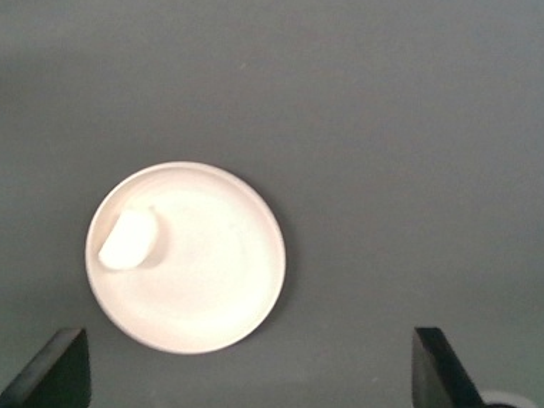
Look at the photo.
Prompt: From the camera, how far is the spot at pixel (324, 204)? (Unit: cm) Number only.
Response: 56.0

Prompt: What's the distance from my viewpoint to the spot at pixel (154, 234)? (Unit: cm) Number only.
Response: 55.8

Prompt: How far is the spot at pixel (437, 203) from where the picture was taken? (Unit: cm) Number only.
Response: 55.5

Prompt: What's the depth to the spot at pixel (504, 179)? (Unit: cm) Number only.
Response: 54.6

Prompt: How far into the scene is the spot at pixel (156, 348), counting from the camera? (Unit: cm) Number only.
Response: 60.8

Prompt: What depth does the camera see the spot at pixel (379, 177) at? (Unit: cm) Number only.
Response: 55.1

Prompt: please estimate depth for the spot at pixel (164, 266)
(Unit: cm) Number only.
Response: 57.9

